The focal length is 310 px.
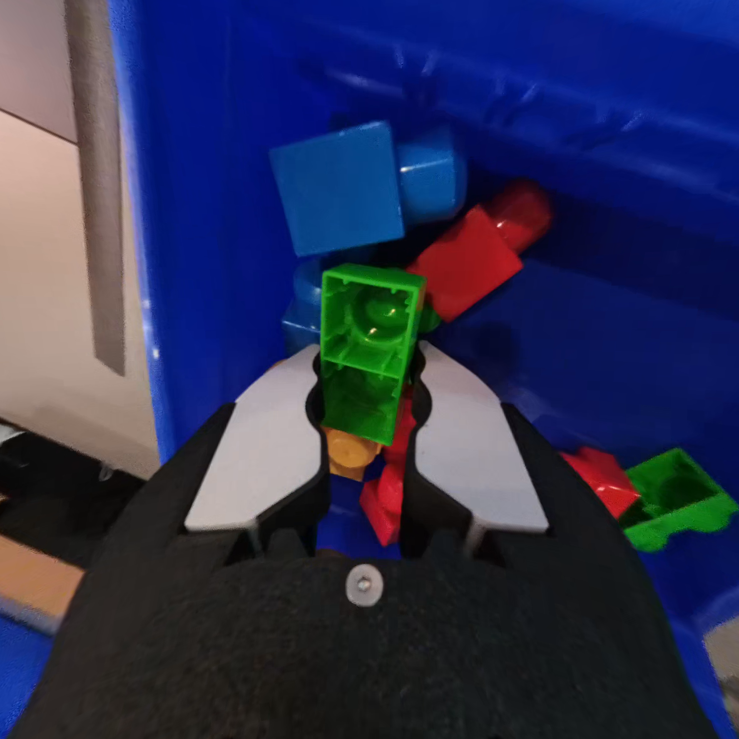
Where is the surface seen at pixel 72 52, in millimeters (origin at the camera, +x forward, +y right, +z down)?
(150, -144, -154)

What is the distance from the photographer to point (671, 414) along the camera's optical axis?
0.561ft

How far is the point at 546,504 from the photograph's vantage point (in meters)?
0.065

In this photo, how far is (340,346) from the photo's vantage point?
0.117 metres

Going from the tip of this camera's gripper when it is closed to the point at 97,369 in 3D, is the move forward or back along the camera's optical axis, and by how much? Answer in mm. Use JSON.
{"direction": "forward", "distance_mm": 107}

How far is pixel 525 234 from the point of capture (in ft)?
0.395

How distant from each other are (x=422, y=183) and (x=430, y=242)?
0.059 metres

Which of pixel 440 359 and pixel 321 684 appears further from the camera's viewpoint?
pixel 440 359

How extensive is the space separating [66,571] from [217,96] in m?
0.367

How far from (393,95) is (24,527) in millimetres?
533

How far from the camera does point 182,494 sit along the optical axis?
67 mm

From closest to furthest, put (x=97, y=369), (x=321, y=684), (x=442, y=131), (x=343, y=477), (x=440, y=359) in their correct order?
1. (x=321, y=684)
2. (x=442, y=131)
3. (x=440, y=359)
4. (x=343, y=477)
5. (x=97, y=369)

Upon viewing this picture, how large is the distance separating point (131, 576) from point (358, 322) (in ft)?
0.308

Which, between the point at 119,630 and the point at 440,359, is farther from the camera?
the point at 440,359

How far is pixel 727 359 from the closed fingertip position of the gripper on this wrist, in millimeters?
178

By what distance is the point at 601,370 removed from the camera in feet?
0.550

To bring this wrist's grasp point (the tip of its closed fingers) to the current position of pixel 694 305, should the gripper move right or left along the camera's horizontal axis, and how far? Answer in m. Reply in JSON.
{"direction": "right", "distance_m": 0.153}

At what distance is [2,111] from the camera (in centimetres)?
17.0

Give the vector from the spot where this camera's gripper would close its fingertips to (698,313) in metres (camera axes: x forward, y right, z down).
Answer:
(0.003, 0.156, -0.017)

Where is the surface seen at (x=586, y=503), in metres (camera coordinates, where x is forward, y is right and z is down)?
(0.065, 0.046, 0.028)

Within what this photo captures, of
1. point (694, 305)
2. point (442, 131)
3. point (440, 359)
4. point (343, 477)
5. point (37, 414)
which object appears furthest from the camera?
point (37, 414)

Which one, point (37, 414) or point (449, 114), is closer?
point (449, 114)

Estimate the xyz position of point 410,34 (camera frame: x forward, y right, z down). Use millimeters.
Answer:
(63, 8, -68)

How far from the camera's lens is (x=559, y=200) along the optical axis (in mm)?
136

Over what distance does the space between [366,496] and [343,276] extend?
13.8 centimetres

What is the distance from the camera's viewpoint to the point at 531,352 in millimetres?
171

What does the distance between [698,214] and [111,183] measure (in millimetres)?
279
